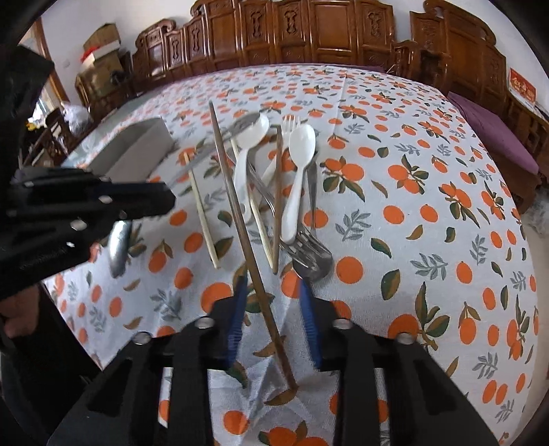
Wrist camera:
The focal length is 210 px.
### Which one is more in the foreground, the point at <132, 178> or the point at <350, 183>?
The point at <350, 183>

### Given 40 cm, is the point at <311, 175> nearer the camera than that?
Yes

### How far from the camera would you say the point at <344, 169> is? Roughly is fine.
21 cm

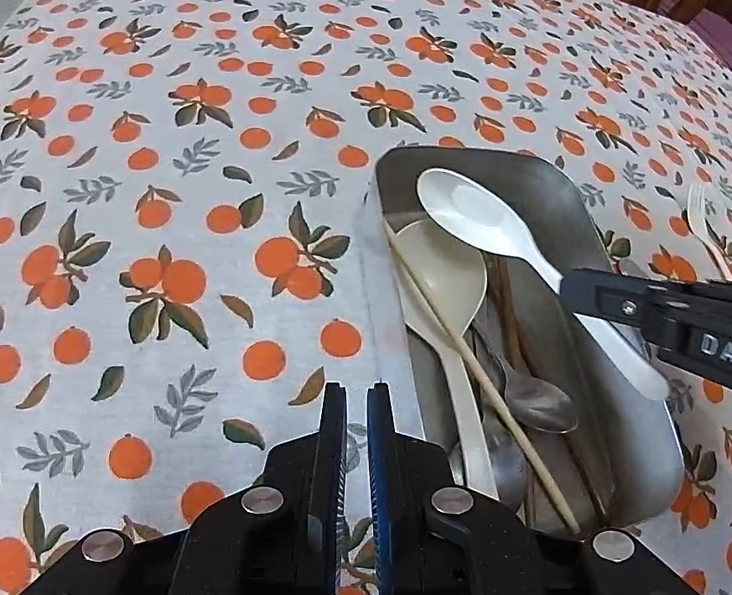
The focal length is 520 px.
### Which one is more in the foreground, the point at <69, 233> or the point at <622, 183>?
The point at <69, 233>

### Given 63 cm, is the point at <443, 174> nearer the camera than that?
Yes

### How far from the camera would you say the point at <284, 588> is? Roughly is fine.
7 cm

